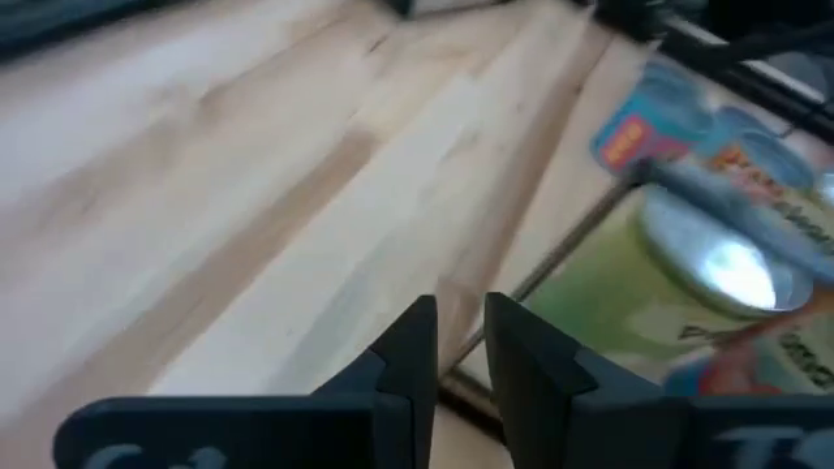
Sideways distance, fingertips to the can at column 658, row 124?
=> 16.3 cm to the right to line up with the can at column 658, row 124.
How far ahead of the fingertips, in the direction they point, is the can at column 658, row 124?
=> About 22.0 cm, forward only.
